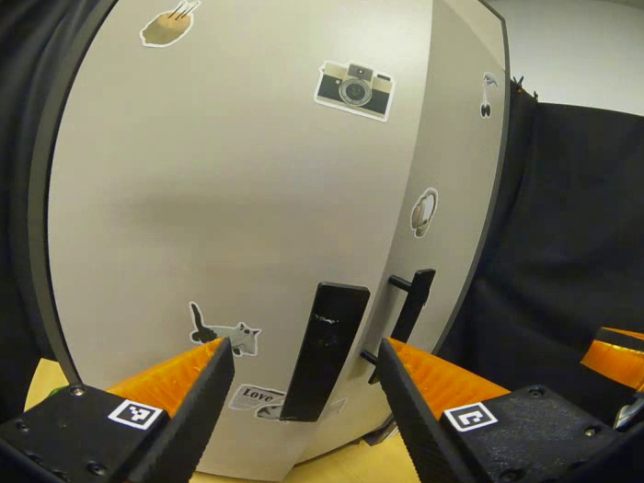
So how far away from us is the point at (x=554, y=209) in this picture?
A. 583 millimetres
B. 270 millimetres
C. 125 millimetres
A

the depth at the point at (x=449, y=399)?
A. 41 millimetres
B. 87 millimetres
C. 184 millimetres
B

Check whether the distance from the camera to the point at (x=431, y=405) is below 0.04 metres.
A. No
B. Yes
A

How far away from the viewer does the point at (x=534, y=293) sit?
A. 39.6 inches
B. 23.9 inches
B

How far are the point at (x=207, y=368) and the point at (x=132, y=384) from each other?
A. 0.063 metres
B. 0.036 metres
B

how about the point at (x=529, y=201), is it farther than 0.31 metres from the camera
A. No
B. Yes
B

